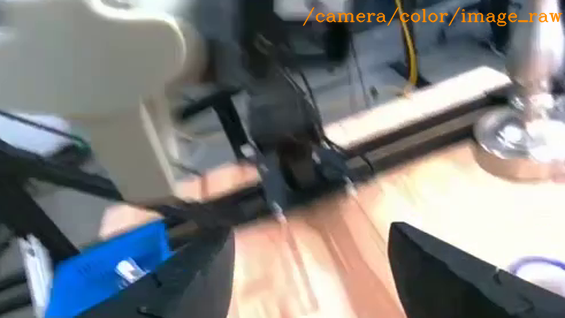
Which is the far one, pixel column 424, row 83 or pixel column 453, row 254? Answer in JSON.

{"result": "pixel column 424, row 83"}

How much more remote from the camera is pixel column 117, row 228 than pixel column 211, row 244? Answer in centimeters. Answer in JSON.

{"result_cm": 54.6}

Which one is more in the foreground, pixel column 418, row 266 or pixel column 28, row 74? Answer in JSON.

{"result": "pixel column 418, row 266"}

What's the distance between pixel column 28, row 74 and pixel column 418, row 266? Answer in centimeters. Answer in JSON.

{"result_cm": 14.5}

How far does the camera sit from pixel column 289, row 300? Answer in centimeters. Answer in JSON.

{"result_cm": 41.6}

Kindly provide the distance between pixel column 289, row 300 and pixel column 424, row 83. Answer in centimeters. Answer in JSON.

{"result_cm": 242.3}

